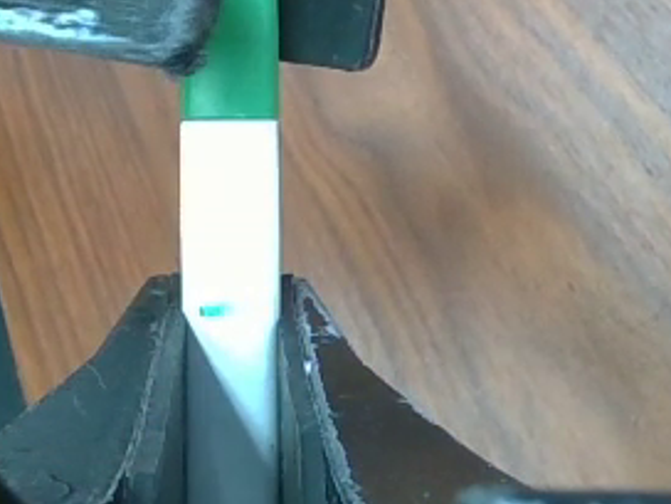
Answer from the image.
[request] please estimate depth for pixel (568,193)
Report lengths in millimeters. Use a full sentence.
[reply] Pixel (568,193) appears at a camera distance of 288 mm.
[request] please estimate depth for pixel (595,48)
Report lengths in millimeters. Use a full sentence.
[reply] Pixel (595,48) appears at a camera distance of 296 mm.
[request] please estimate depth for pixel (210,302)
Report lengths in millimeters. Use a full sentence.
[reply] Pixel (210,302) appears at a camera distance of 123 mm.
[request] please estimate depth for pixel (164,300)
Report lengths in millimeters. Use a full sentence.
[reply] Pixel (164,300) appears at a camera distance of 129 mm.
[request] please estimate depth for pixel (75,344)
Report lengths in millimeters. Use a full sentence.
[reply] Pixel (75,344) appears at a camera distance of 352 mm.
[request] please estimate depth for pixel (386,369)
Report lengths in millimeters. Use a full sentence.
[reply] Pixel (386,369) appears at a camera distance of 298 mm.
